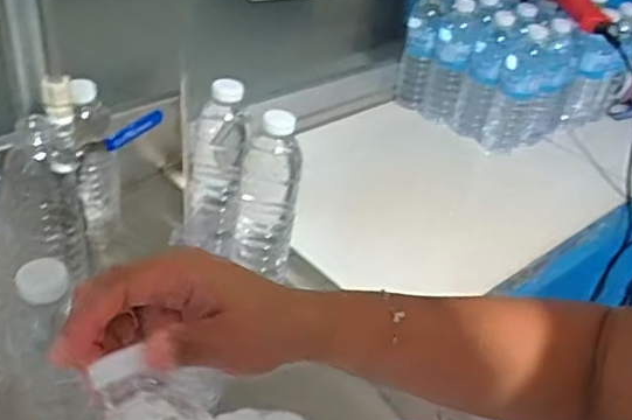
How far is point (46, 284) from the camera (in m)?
0.43
